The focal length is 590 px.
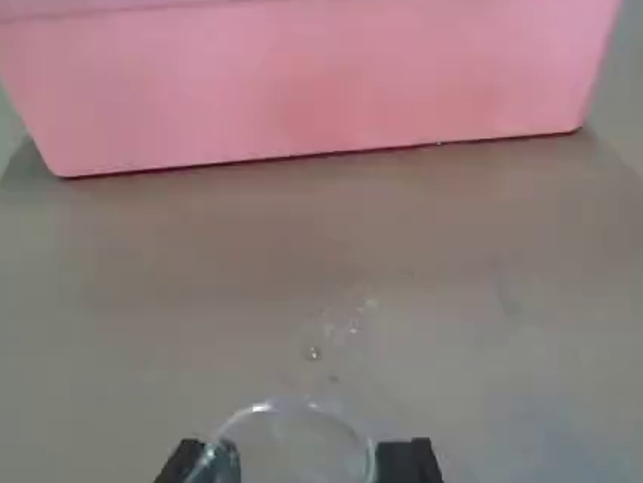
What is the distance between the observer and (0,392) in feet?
0.697

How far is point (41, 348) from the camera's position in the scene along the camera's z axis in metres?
0.229

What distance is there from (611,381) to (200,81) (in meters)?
0.227

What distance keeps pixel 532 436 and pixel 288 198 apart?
0.169 meters

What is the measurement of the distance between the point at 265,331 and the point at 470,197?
12.7cm

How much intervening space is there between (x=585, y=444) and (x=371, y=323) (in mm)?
86

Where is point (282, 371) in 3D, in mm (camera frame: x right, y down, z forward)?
(-14, 47, 210)

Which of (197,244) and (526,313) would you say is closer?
(526,313)

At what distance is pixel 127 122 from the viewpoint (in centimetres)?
31.1

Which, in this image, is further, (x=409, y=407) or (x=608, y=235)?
(x=608, y=235)

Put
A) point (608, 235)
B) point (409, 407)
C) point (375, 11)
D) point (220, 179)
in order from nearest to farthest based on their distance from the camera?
point (409, 407) < point (608, 235) < point (375, 11) < point (220, 179)

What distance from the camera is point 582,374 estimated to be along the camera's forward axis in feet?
0.647

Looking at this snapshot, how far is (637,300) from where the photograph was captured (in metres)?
0.223

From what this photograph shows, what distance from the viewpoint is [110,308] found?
0.245 metres

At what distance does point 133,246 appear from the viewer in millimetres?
278

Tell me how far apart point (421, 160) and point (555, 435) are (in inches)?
6.96

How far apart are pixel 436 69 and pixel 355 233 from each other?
0.317ft

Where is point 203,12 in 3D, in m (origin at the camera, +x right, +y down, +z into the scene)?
(-0.053, -0.103, 0.275)

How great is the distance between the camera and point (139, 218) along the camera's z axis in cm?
29.7

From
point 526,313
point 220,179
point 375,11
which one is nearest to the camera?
point 526,313

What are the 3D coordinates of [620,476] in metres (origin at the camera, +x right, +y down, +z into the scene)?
(0.088, 0.069, 0.166)

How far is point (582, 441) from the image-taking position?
17.6 cm
